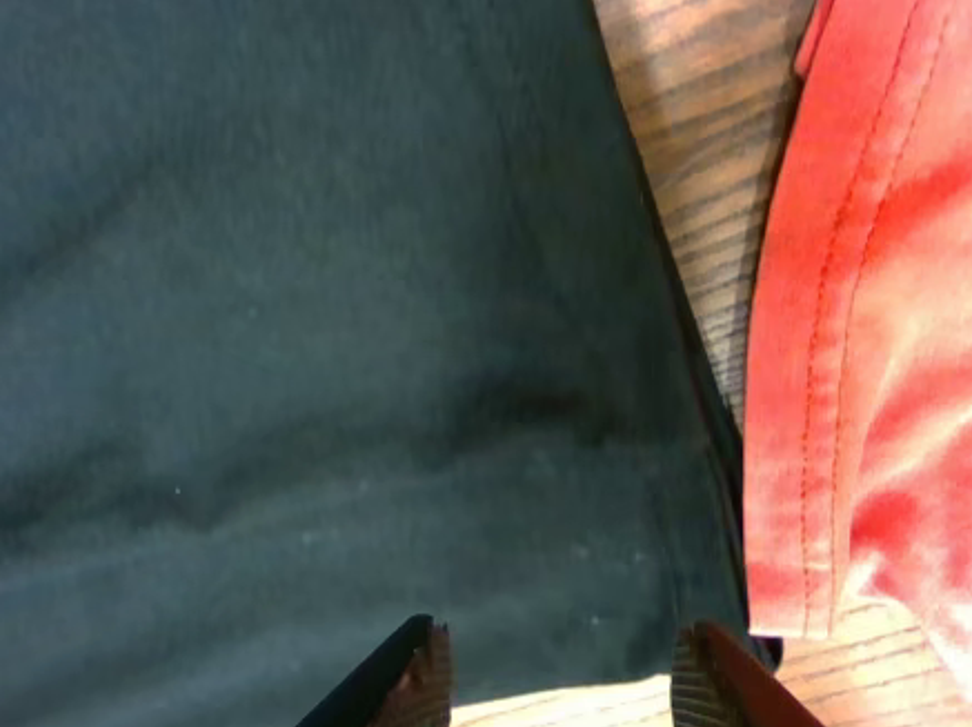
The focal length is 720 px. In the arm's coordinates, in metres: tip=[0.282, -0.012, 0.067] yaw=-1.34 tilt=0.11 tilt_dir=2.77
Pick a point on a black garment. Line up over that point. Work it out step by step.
Black garment: pixel (285, 396)
Where the gripper would land: (580, 386)
Gap right in the image ≈ -0.070 m
Gap up in the image ≈ -0.007 m
Image right, in the arm's axes = (cos(yaw), sin(yaw)) = (cos(-1.34), sin(-1.34)) = (0.229, -0.973)
Image up, in the arm's axes = (-sin(yaw), cos(yaw)) = (0.973, 0.229)
Move = gap right × image right + gap up × image up = -0.070 × (0.229, -0.973) + (-0.007) × (0.973, 0.229) = (-0.023, 0.067) m
New position = tip + move = (0.282, -0.012) + (-0.023, 0.067) = (0.259, 0.055) m
Length of the move = √((-0.023)² + 0.067²) = 0.071 m
Already lined up (within 0.02 m)? 0.071 ≥ 0.02, so no
